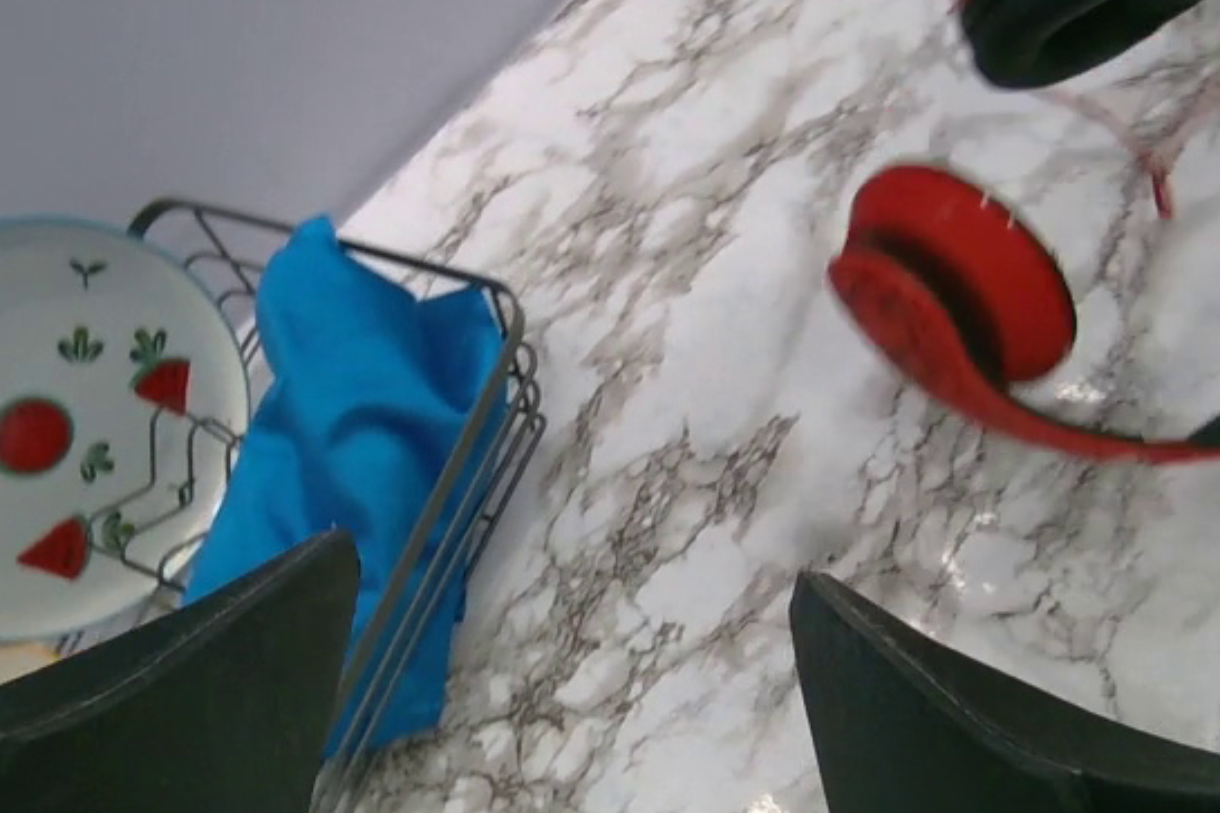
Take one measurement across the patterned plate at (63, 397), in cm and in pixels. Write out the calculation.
Actual size ≈ 20.2 cm
Opposite edges: (60, 220), (60, 632)
Size in the image = 632 − 220 = 412 px
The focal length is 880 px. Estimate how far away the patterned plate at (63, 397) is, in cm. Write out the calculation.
Distance from the camera = focal length × actual size ÷ size in the image = 880 × 20.2 ÷ 412 = 43.1 cm
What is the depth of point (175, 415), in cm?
47.4
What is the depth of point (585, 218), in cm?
53.3
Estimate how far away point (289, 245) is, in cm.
39.3
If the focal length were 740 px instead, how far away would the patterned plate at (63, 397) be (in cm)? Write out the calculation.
Distance from the camera = focal length × actual size ÷ size in the image = 740 × 20.2 ÷ 412 = 36.3 cm
